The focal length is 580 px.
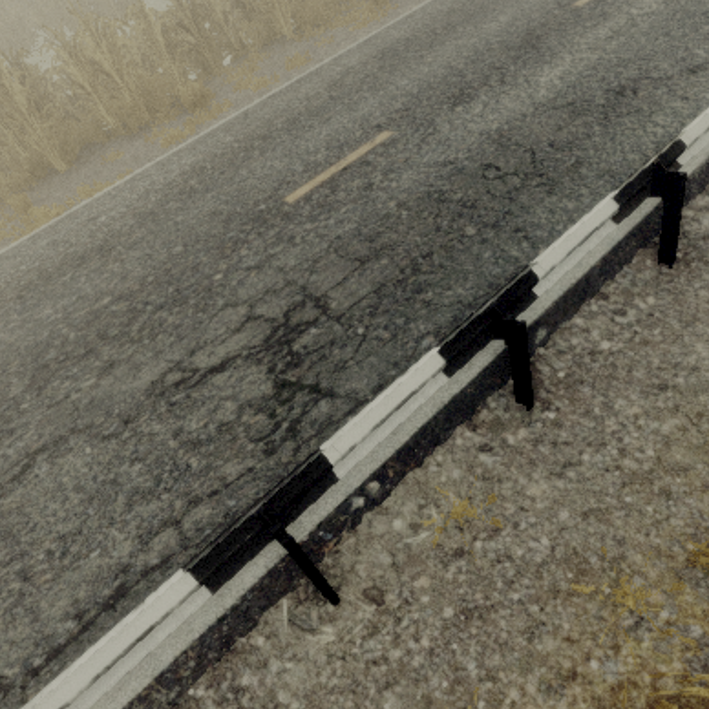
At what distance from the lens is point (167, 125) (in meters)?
11.5

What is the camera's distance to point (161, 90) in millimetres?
11657

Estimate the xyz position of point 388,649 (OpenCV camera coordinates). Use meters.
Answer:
(0.21, 1.82, 3.44)

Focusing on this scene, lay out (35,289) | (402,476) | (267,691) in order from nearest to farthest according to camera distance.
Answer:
(267,691)
(402,476)
(35,289)

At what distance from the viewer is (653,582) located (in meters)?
3.25

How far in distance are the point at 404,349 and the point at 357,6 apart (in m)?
11.3

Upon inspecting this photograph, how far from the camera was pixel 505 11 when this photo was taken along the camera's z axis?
1001cm

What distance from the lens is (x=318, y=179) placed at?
7.53 meters

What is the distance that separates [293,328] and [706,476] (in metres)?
3.65

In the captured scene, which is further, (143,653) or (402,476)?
(402,476)

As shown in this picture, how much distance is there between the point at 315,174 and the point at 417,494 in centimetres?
489

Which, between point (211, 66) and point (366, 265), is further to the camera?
point (211, 66)

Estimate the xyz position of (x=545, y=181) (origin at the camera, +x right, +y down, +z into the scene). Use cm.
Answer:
(204, -180, 620)

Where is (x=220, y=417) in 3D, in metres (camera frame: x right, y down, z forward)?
(-1.12, 0.56, 5.04)

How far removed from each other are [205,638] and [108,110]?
10.6 meters

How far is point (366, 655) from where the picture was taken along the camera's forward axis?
3.46m

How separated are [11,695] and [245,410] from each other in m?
2.48

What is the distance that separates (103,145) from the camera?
11.6 meters

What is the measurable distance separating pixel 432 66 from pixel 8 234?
22.8 feet

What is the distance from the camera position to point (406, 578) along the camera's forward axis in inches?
147

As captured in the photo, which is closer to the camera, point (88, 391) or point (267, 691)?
point (267, 691)

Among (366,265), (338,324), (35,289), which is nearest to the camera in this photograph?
(338,324)
